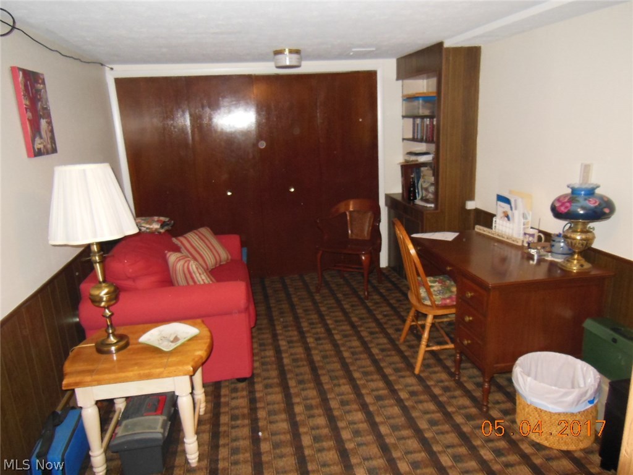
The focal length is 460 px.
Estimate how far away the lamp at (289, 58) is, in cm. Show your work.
Edge pixels: (273, 59), (301, 59)
Real span ≈ 23.3 cm
Span in pixels = 301 - 273 = 28 px
Distance from the camera = focal length × real span / span in pixels = 460 × 23.3 / 28 = 382.8 cm
